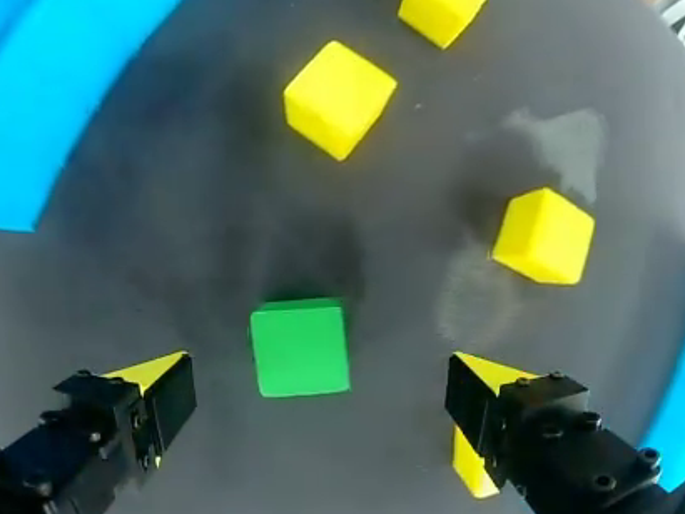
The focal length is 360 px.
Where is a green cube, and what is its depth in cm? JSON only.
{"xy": [301, 347], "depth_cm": 10.6}
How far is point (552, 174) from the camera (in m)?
0.146
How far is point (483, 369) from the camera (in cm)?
9.5
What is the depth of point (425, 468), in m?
0.135
